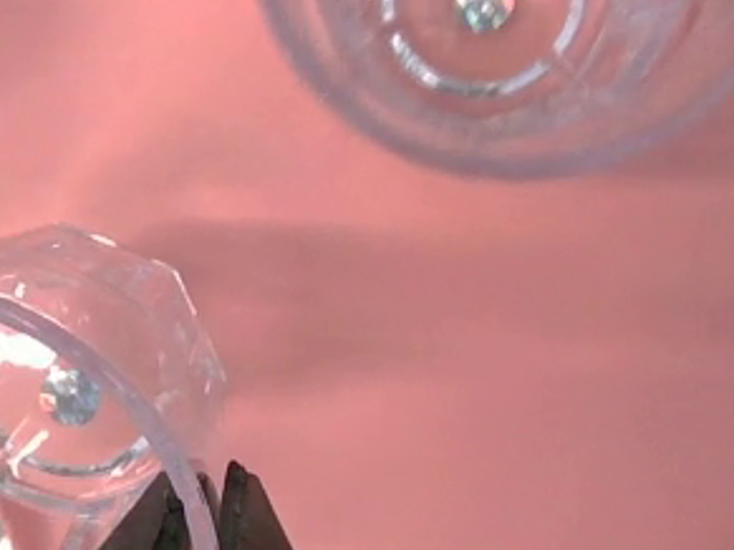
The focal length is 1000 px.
Query: Find the depth of point (679, 336).
(A) 24.5 cm
(B) 5.7 cm
(C) 9.3 cm
(D) 15.1 cm
Result: A
Query: What depth does the camera see point (16, 177) at?
(A) 42.0 cm
(B) 71.5 cm
(C) 24.7 cm
Result: C
Query: Give me the range from the camera to point (535, 167).
(A) 45.7 cm
(B) 24.3 cm
Result: B
Query: If you stretched a string from point (535, 167) straight to point (662, 215), how long would it be?
(A) 3.1 cm
(B) 7.2 cm
(C) 4.7 cm
(D) 2.0 cm
Result: A
Query: I want to know how far point (452, 324) is from the camera.
(A) 76.5 cm
(B) 24.6 cm
(C) 43.4 cm
(D) 14.0 cm
Result: B
